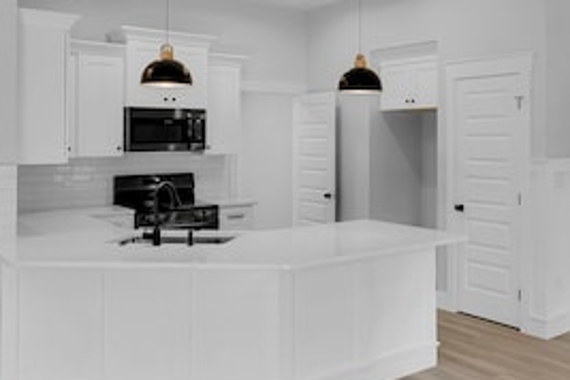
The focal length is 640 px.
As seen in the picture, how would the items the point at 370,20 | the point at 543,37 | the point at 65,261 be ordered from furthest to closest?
the point at 370,20 > the point at 543,37 > the point at 65,261

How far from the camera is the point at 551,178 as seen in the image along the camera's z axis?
4472 mm

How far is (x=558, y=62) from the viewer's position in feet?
14.7

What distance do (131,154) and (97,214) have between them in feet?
2.33

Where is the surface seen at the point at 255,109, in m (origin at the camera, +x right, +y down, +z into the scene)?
(-0.27, -0.86, 6.86)

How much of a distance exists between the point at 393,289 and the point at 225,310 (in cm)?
104

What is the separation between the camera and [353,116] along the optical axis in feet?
20.8

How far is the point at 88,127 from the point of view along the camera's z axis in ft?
18.6

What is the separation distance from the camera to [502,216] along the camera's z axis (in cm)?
486

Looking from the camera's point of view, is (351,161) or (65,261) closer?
(65,261)

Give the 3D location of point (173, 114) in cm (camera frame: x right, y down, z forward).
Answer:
(-94, -70, 596)

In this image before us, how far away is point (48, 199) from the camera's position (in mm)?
6022

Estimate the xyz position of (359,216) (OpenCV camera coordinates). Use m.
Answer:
(0.76, 0.25, 6.23)

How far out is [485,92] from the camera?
16.1 feet

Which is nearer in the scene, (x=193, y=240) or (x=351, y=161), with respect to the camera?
(x=193, y=240)

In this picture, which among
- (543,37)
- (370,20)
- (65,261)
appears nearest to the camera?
(65,261)

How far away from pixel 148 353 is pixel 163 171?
2971mm

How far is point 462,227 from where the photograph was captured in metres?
5.25

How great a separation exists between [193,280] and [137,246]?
0.48 meters

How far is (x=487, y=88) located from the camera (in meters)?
4.89

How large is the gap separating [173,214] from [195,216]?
18 cm

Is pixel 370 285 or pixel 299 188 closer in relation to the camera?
pixel 370 285

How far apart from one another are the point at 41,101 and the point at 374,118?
2865 millimetres
